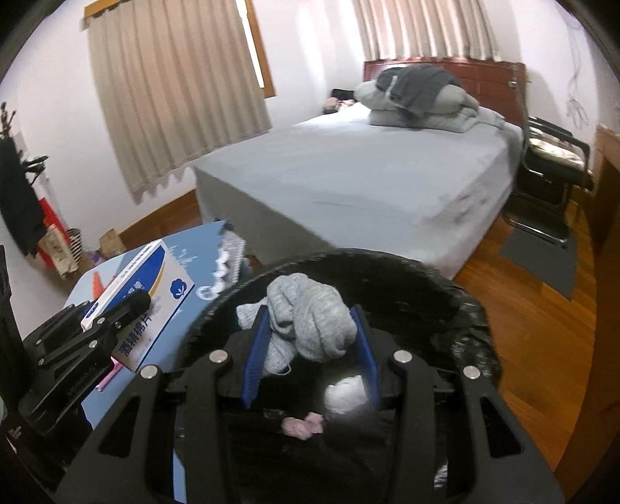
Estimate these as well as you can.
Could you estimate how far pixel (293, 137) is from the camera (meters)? 1.335 meters
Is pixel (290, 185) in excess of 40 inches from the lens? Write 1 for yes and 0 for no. 0
